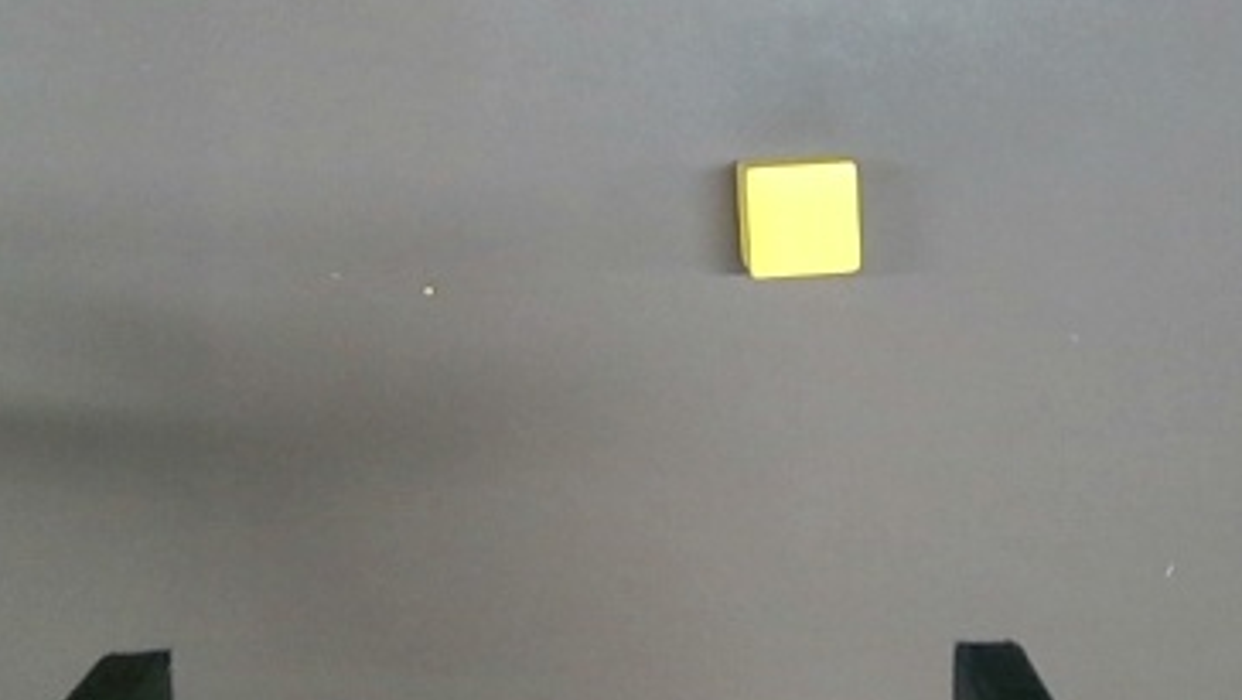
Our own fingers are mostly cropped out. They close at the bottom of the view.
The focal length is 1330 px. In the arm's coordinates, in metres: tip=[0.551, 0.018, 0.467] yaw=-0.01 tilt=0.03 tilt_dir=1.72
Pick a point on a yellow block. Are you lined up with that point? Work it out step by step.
Yellow block: pixel (793, 203)
Going straight down, the gripper lands at: (626, 229)
Offset right in the image ≈ 0.075 m
Offset up in the image ≈ 0.016 m
Image right, in the arm's axes = (cos(yaw), sin(yaw)) = (cos(-0.01), sin(-0.01)) = (1.000, -0.010)
Image up, in the arm's axes = (-sin(yaw), cos(yaw)) = (0.010, 1.000)
Move = offset right × image right + offset up × image up = 0.075 × (1.000, -0.010) + 0.016 × (0.010, 1.000) = (0.075, 0.015) m
Goal = tip + move = (0.551, 0.018) + (0.075, 0.015) = (0.626, 0.033) m
Length of the move = √(0.075² + 0.015²) = 0.076 m
Lined up (within 0.02 m)? 0.076 ≥ 0.02, so no
